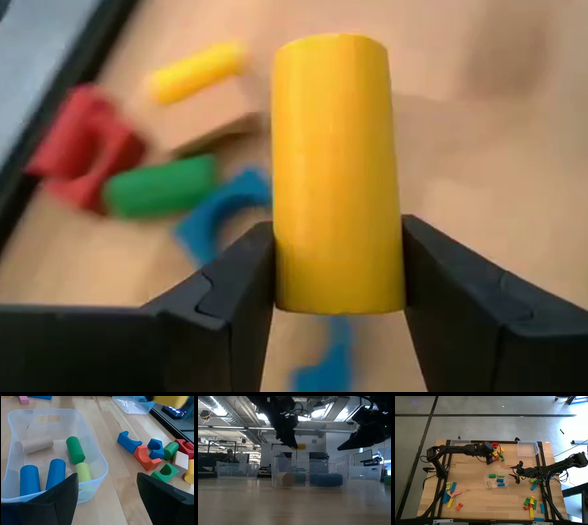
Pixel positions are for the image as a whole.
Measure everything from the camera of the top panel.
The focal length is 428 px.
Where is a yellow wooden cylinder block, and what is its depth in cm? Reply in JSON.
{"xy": [335, 173], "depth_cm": 8.9}
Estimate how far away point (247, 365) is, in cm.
6.9
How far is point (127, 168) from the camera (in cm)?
26.5
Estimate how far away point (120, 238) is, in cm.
26.7
